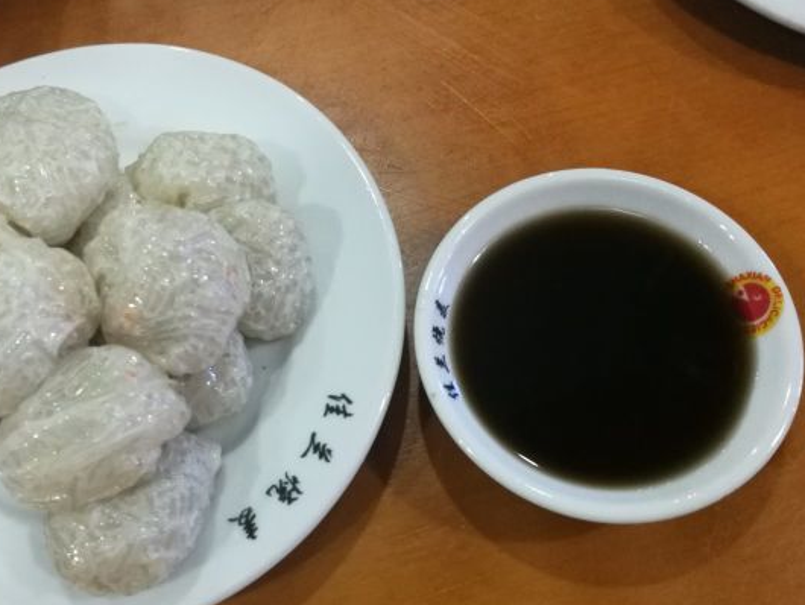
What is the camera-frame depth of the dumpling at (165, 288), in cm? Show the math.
Opposite edges: (165, 204), (166, 373)
Actual size across the line of sight ≈ 5.0 cm
Size in the image = sqrt((166 - 165)^2 + (373 - 204)^2) = 169 px
Focal length ≈ 830 px
Distance from the camera = focal length * actual size / size in the image = 830 * 5.0 / 169 = 24.6 cm
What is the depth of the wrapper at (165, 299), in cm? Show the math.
Opposite edges: (167, 205), (168, 374)
Actual size across the line of sight ≈ 5.0 cm
Size in the image = sqrt((168 - 167)^2 + (374 - 205)^2) = 169 px
Distance from the camera = focal length * actual size / size in the image = 830 * 5.0 / 169 = 24.6 cm
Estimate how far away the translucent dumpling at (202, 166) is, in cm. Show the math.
Opposite edges: (128, 171), (272, 171)
Actual size across the line of sight ≈ 4.9 cm
Size in the image = 272 - 128 = 144 px
Distance from the camera = focal length * actual size / size in the image = 830 * 4.9 / 144 = 28.2 cm
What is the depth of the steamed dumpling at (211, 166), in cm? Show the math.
Opposite edges: (128, 171), (272, 171)
Actual size across the line of sight ≈ 4.9 cm
Size in the image = 272 - 128 = 144 px
Distance from the camera = focal length * actual size / size in the image = 830 * 4.9 / 144 = 28.2 cm
